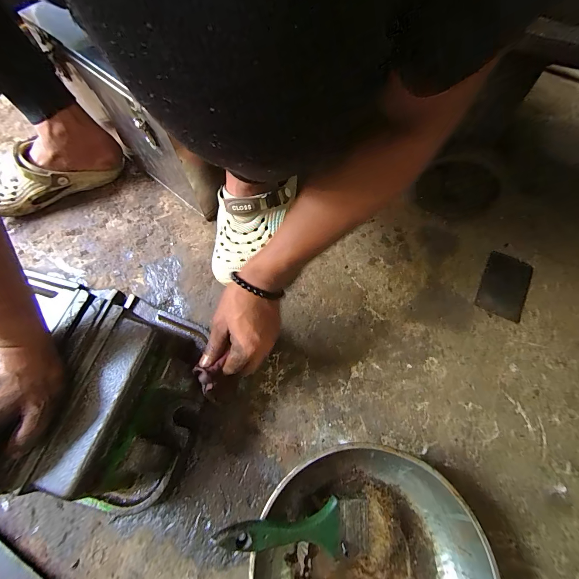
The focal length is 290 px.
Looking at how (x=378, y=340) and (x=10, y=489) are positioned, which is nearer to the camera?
(x=10, y=489)

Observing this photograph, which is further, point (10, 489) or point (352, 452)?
point (352, 452)

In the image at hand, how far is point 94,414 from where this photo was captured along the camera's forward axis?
30.1 cm

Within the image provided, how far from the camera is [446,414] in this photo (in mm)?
412

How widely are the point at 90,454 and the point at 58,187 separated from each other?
1.615 ft

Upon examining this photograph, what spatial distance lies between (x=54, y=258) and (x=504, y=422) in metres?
0.768

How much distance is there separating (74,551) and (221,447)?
0.212 m

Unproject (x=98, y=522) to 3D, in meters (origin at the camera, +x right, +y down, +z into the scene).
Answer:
(-0.245, 0.299, 0.377)

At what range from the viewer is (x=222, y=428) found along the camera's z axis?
405 millimetres

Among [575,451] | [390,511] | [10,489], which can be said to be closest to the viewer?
[10,489]

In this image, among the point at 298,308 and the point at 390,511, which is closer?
the point at 390,511

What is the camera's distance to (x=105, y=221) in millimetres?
560

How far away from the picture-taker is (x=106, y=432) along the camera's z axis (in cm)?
29.5

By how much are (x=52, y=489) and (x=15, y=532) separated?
0.663 ft

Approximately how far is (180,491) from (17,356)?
25.5 cm

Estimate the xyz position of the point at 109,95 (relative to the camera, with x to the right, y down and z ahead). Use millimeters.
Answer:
(-259, -278, 421)

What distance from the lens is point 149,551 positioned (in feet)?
1.190

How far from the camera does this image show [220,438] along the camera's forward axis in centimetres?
40.1

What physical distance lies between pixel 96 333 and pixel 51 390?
0.069 meters

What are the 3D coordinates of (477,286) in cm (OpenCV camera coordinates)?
(31.6, -0.5, 49.4)

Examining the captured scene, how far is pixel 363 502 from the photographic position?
0.342 metres

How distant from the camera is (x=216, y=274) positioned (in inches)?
18.27

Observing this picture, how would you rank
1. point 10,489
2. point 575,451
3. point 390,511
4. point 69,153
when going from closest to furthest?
1. point 10,489
2. point 390,511
3. point 575,451
4. point 69,153
